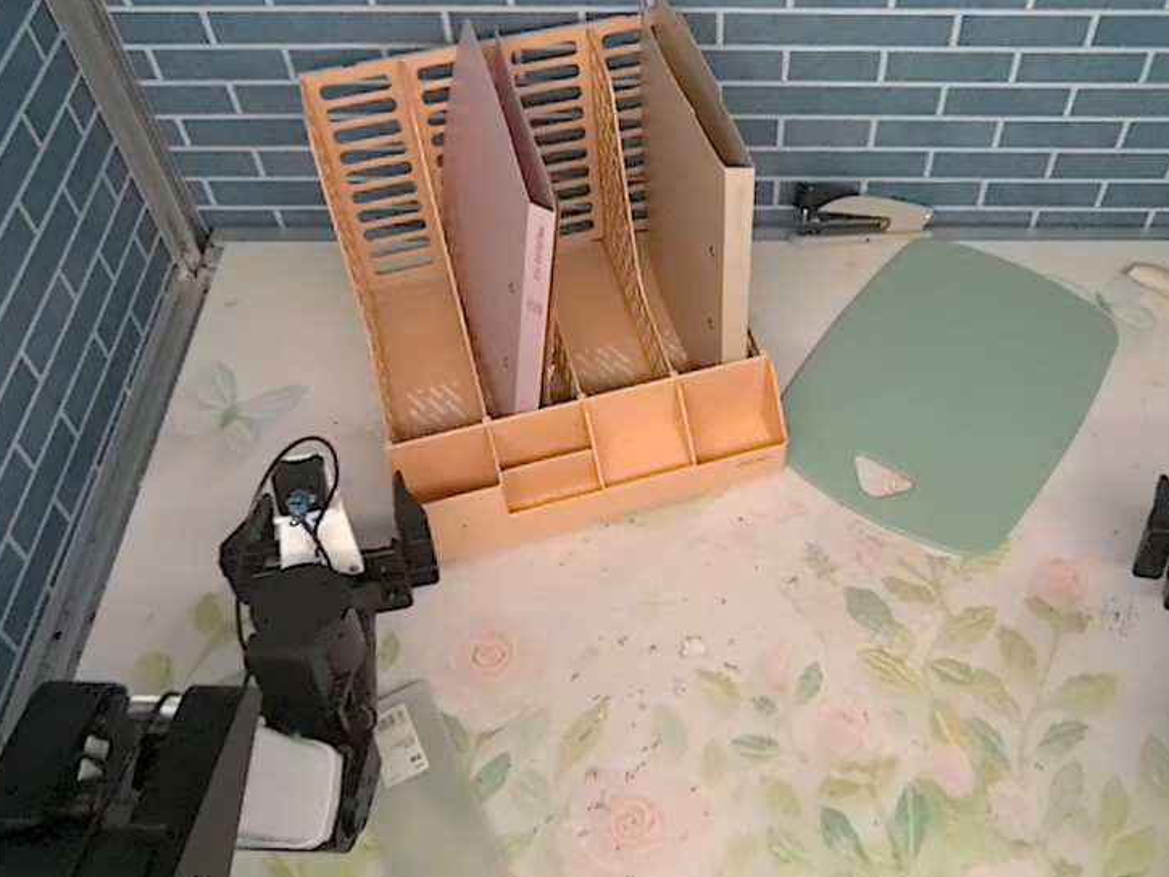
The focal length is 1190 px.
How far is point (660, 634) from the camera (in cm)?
95.5
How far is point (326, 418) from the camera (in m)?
1.083
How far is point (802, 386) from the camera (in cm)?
112.1
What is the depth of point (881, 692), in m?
0.923
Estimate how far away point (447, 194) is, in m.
1.084
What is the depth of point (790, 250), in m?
1.231
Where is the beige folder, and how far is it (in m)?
(700, 239), 0.974 m
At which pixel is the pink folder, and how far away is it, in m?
(505, 289), 0.921 m
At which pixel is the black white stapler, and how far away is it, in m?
(818, 207), 1.223 m
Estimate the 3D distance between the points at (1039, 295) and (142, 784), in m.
0.926
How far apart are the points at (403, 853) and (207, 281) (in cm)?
63.9
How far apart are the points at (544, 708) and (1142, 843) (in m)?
0.448
